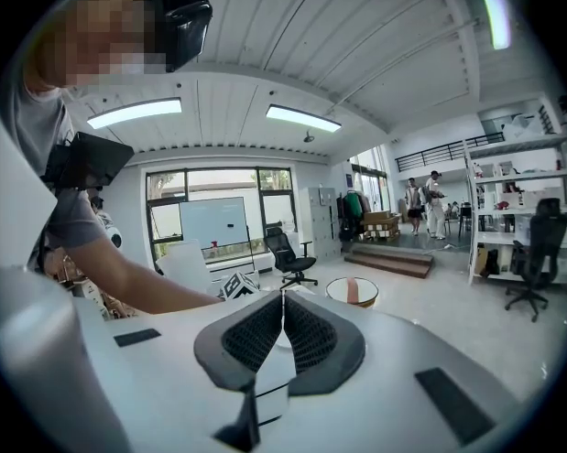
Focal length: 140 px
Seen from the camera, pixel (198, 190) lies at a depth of 2.77 metres.
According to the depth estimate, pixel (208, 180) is 2.85 metres from the camera.
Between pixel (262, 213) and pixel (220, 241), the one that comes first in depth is pixel (220, 241).
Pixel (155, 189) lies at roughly 2.33 metres from the camera.
